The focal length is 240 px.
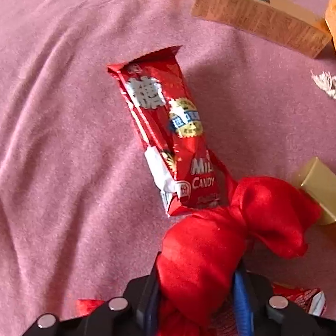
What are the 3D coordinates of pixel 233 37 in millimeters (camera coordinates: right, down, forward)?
(54, -117, 186)

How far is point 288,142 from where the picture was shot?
160 millimetres

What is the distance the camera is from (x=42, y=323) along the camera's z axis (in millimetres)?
62

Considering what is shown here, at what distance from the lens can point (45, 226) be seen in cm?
13.3

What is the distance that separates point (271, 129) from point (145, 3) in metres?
0.172

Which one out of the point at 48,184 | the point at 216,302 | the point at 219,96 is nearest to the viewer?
the point at 216,302

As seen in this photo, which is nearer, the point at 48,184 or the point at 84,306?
the point at 84,306

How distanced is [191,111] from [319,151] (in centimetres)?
10.8

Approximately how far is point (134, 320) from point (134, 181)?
3.33 inches

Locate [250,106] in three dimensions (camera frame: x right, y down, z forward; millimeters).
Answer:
(58, -46, 166)

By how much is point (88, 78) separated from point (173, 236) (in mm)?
133

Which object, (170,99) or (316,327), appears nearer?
(316,327)

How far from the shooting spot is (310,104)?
0.566ft

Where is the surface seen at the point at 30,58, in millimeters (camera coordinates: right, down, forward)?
(-123, -99, 172)

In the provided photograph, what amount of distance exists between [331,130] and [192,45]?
0.443ft

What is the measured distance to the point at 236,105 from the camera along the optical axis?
0.540 feet

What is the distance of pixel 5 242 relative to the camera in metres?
0.127

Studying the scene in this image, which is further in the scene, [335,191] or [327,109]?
[327,109]

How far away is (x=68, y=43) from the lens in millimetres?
179

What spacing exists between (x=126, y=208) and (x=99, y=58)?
0.121 meters

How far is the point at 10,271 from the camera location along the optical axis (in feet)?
0.397

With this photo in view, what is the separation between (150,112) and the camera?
13.1 centimetres

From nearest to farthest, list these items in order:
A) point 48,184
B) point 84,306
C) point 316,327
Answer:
point 316,327 < point 84,306 < point 48,184
